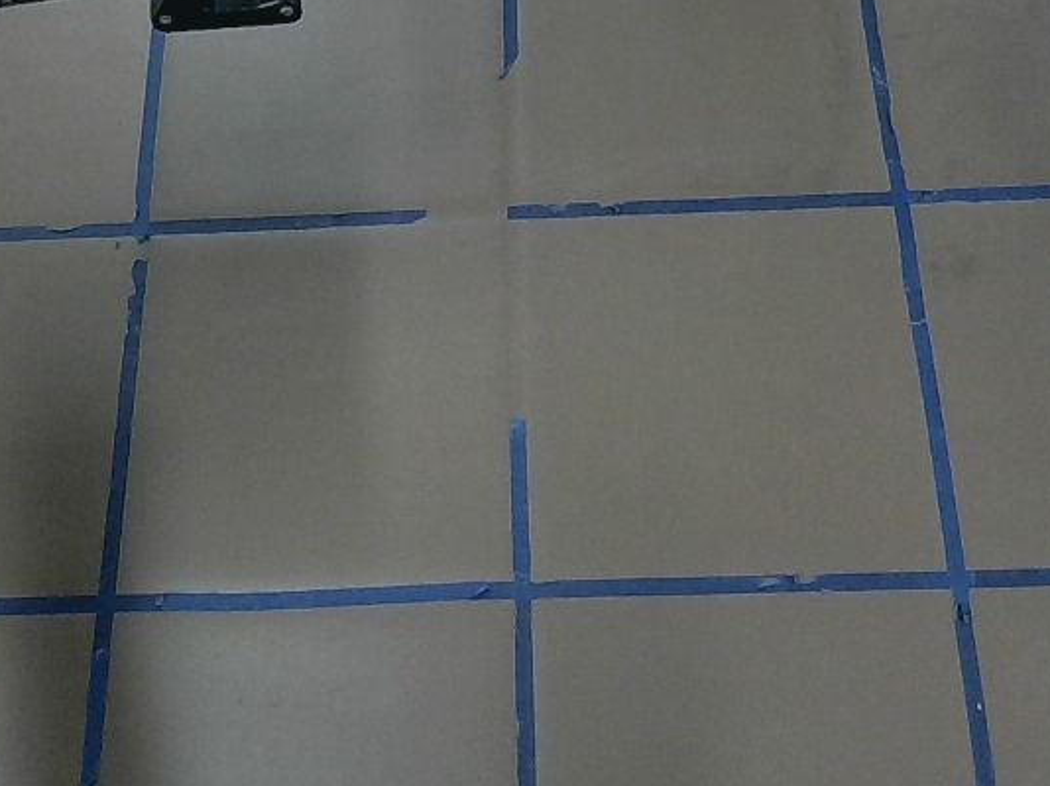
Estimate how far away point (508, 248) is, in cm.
87.0
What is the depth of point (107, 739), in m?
0.77
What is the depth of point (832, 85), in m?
0.91
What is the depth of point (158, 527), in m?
0.81
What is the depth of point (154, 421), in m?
0.84
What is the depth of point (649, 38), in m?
0.94
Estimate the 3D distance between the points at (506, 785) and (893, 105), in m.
0.49
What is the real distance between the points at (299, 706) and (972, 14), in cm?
61.9
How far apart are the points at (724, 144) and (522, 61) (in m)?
0.15
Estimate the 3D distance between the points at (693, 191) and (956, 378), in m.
0.20
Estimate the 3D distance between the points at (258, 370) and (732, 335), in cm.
29.3
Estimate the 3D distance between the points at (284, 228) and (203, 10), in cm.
35.7
